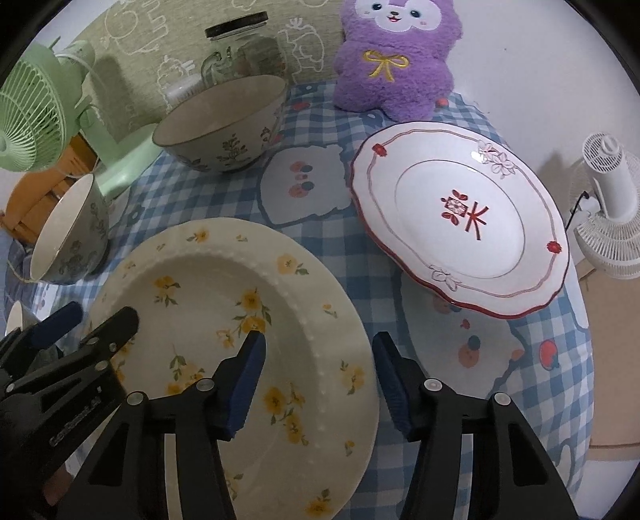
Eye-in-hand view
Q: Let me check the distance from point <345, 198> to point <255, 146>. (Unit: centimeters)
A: Close to 8 cm.
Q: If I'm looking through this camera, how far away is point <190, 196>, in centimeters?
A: Close to 21 cm.
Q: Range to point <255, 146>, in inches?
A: Depth: 7 in.
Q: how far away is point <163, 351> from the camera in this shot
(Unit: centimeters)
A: Point <163, 351> sits about 14 cm away.
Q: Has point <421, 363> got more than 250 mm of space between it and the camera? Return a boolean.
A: false
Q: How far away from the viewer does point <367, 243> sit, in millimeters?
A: Maybe 162 mm.
